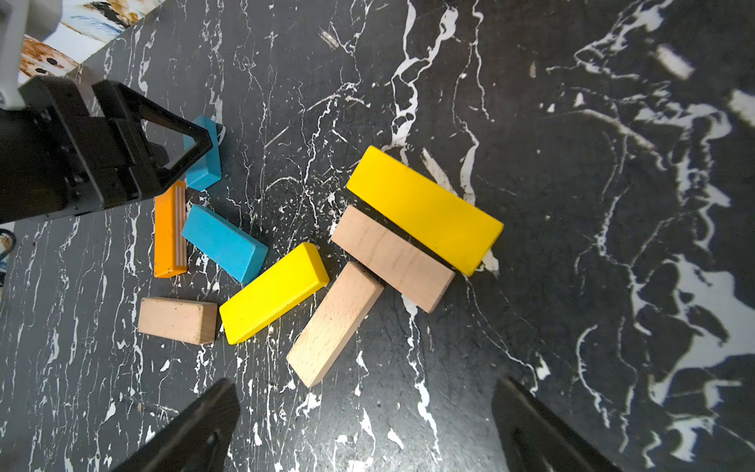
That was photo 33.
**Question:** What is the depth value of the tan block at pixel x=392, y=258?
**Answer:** 15.4 cm.

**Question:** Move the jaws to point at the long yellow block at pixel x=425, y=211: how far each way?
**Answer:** Right: 3.2 cm, up: 3.5 cm.

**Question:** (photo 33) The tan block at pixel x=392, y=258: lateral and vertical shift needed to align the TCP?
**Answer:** Right: 1.4 cm, up: 1.0 cm.

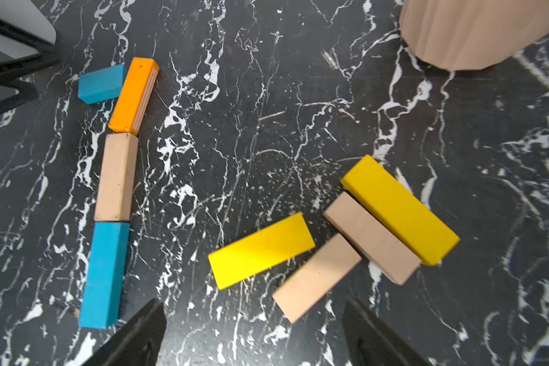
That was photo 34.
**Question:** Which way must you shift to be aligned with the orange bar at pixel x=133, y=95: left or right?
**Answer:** Left.

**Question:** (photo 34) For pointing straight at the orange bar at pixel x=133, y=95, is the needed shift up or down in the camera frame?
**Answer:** Up.

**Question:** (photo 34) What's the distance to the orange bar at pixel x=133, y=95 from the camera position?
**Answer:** 23.9 cm.

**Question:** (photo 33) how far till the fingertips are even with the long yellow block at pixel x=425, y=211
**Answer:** 7.7 cm.

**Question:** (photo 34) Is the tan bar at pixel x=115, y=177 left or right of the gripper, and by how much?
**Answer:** Left: 14.8 cm.

